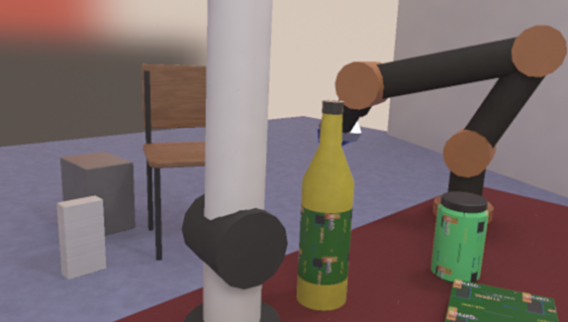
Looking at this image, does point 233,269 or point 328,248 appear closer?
point 233,269

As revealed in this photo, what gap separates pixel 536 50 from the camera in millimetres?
953

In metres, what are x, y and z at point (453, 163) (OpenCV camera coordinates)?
(0.376, 0.007, 1.075)

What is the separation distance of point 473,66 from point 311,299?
1.962 feet

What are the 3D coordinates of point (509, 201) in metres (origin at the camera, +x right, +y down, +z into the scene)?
(0.593, 0.107, 1.269)

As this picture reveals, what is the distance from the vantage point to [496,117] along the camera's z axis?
1.029 meters

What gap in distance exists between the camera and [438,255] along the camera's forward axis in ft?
2.681

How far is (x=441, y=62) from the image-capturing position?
1.015m

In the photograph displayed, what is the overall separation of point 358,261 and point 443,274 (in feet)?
0.500

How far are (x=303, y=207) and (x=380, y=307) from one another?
19.3cm

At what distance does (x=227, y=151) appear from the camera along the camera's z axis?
546 mm

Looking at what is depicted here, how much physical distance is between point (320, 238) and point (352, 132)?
1.819ft

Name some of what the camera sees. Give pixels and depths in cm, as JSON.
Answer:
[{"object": "jar", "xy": [459, 237], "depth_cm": 78.6}, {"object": "bottle", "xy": [326, 218], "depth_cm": 68.7}]

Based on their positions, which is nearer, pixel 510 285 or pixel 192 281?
pixel 510 285

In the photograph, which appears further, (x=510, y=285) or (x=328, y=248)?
(x=510, y=285)

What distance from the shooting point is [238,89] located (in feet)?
1.739

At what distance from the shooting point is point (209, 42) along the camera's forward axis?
0.536 metres

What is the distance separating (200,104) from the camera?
2.566m
